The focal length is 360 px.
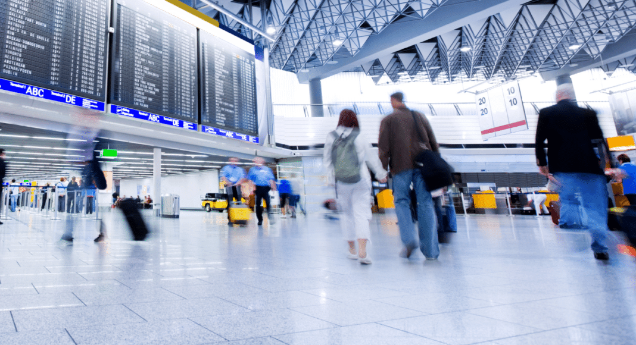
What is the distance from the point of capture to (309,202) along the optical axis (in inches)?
865

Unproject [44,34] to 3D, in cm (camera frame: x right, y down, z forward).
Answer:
(-621, -315, 810)

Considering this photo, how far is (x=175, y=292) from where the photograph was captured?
217cm

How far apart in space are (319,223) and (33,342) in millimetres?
8572

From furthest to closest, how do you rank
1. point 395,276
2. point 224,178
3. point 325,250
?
1. point 224,178
2. point 325,250
3. point 395,276

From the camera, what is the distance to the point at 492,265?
9.64 ft

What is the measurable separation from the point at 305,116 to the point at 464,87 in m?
16.0

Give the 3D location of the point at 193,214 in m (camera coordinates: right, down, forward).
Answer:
(-7.21, 2.43, 20.59)

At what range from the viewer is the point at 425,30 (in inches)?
680

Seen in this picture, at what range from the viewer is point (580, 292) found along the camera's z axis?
1.96 m

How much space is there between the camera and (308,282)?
2.43 meters

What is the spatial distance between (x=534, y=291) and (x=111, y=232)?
719 centimetres

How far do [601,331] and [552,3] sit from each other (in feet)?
77.5

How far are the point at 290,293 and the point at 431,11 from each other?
16.6m

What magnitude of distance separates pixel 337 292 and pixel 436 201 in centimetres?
299

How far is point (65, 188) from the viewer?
1180 centimetres

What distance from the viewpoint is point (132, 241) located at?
5.34 meters

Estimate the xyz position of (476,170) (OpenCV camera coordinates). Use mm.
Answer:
(11102, -146, 24922)

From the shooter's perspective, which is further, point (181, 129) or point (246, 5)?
point (246, 5)

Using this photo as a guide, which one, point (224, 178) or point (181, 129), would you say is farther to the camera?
point (181, 129)

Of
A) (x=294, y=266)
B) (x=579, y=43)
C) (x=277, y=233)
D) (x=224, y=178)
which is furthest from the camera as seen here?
(x=579, y=43)

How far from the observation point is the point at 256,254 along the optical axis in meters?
3.82

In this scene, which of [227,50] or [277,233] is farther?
[227,50]
